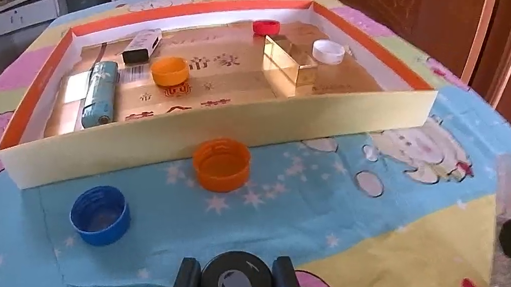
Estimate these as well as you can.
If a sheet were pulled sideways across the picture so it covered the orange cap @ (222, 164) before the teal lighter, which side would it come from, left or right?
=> right
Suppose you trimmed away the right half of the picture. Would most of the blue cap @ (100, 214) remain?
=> yes
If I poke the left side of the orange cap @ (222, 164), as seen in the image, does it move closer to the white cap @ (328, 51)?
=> yes
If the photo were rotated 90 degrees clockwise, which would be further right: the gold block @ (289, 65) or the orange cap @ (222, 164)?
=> the gold block
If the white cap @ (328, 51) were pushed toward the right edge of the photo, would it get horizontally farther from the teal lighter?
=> yes
